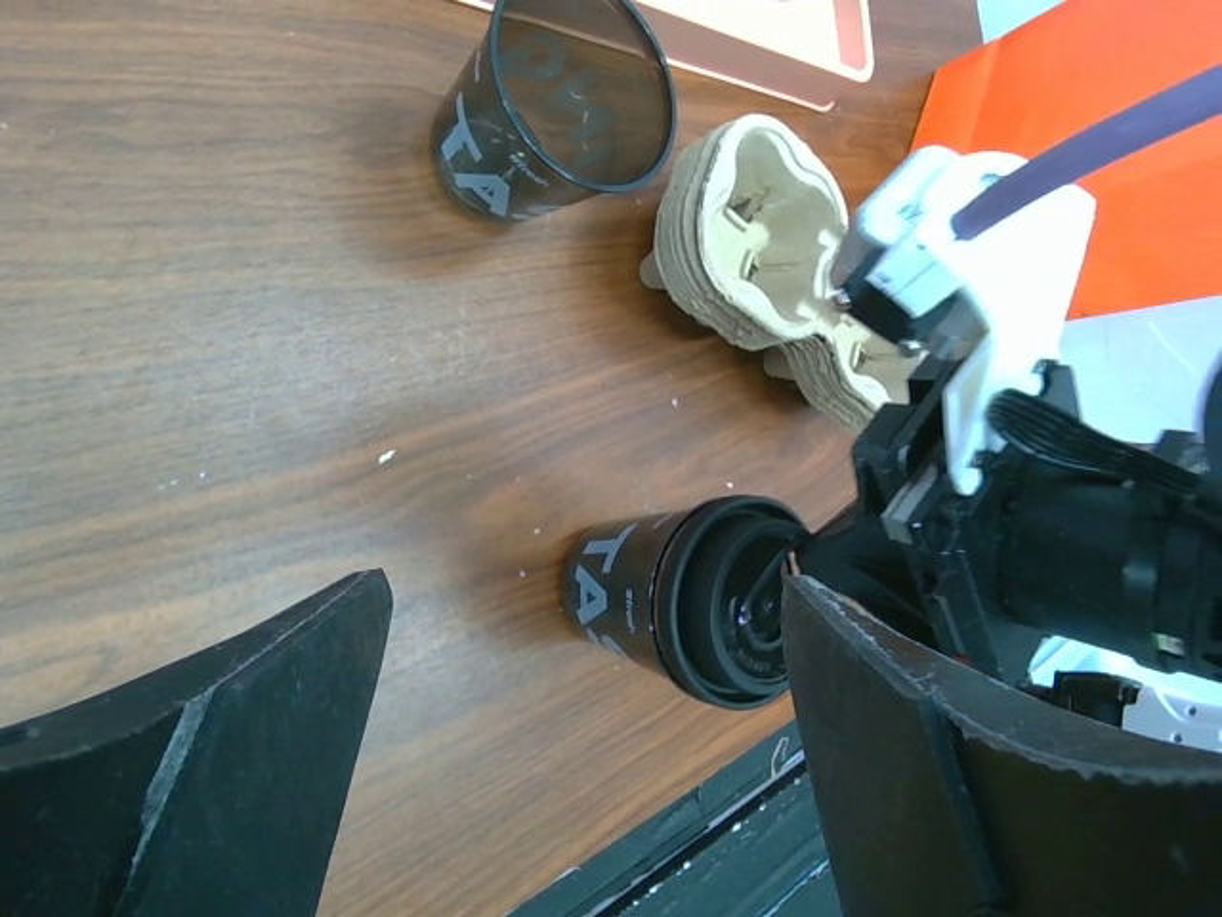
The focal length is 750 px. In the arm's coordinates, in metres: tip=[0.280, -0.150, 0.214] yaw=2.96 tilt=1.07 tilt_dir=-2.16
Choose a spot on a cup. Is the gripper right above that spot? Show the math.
Cup: pixel (558, 115)
Where the gripper would land: (317, 559)
Gap right in the image ≈ 0.094 m
Gap up in the image ≈ 0.213 m
Image right, in the arm's axes = (cos(yaw), sin(yaw)) = (cos(2.96), sin(2.96)) = (-0.984, 0.181)
Image up, in the arm's axes = (-sin(yaw), cos(yaw)) = (-0.181, -0.984)
Move = gap right × image right + gap up × image up = 0.094 × (-0.984, 0.181) + 0.213 × (-0.181, -0.984) = (-0.131, -0.193) m
Goal = tip + move = (0.280, -0.150) + (-0.131, -0.193) = (0.149, -0.343) m
Distance to move = √((-0.131)² + (-0.193)²) = 0.233 m
Lined up (within 0.02 m)? 0.233 ≥ 0.02, so no
